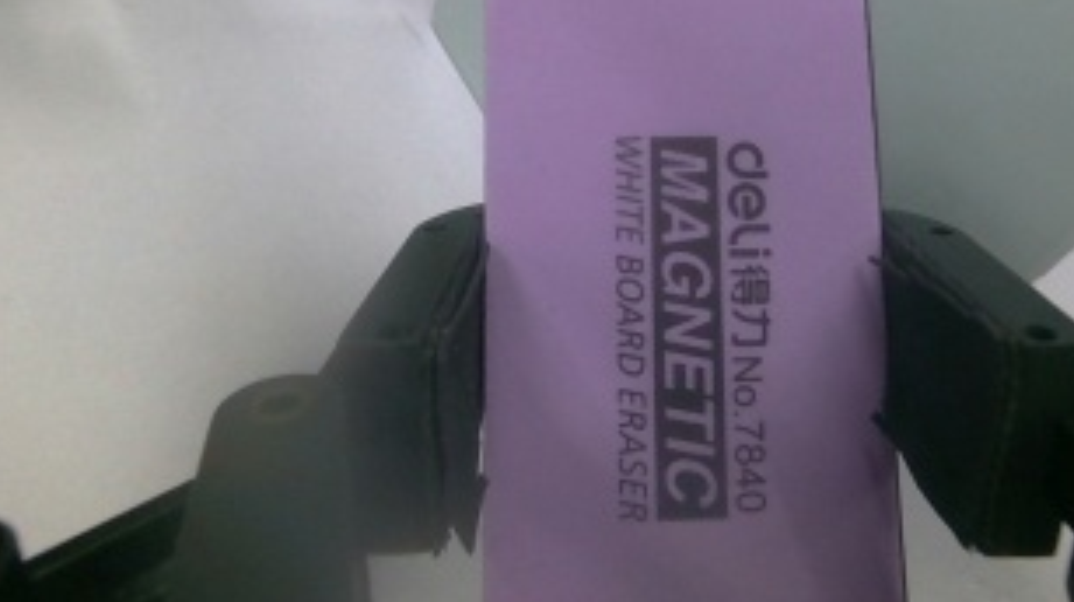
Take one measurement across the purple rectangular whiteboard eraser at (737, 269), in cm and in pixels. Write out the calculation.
True span ~ 4.1 cm
Edges: (491, 269), (872, 269)
Apparent span = 872 - 491 = 381 px
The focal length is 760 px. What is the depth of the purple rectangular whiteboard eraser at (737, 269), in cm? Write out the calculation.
Distance = focal length * true span / apparent span = 760 * 4.1 / 381 = 8.2 cm
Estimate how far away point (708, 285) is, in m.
0.08
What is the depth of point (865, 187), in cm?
8.4
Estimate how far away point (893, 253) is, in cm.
8.3
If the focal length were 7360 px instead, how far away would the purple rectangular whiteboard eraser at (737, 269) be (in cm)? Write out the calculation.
Distance = focal length * true span / apparent span = 7360 * 4.1 / 381 = 79.2 cm
